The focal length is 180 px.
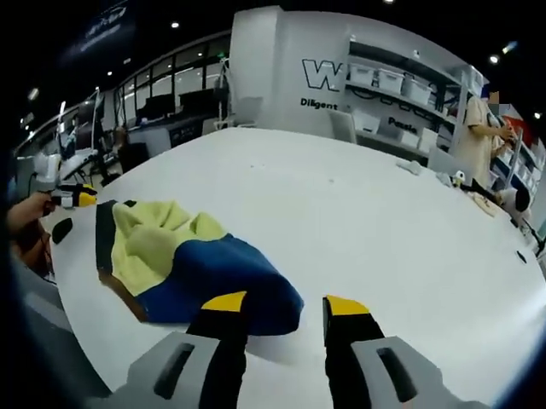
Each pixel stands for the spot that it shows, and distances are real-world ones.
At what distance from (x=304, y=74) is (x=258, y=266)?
2731 millimetres

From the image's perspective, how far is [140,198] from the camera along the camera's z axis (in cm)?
35.3

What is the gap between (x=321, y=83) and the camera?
2000 mm

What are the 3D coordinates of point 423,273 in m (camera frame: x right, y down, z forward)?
(0.244, 0.104, 0.232)

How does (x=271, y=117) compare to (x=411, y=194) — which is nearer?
(x=411, y=194)

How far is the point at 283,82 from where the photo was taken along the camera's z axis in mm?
2094

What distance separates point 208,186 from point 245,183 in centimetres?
9.2

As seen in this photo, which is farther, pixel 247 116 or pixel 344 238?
pixel 247 116

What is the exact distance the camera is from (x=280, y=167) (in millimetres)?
523

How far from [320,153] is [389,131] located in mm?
2154

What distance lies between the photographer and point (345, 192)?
1.420 ft

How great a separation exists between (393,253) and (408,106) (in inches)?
104.63

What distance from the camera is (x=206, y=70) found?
2.50 metres

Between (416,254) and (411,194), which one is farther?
(411,194)

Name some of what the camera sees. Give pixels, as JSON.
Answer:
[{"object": "person", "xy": [482, 128]}]

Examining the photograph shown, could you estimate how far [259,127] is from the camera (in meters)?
2.14

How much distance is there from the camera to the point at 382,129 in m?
2.08

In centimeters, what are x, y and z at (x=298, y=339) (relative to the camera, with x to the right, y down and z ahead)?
(1.6, 13.7, 16.1)
